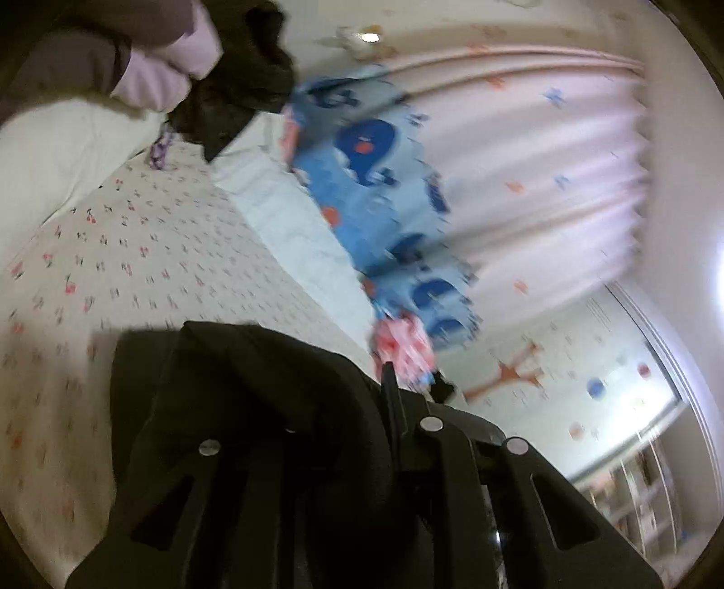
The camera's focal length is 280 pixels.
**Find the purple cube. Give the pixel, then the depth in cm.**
Can't see any purple cube

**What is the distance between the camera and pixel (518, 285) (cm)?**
About 144.7 cm

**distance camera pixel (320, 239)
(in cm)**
About 90.8 cm

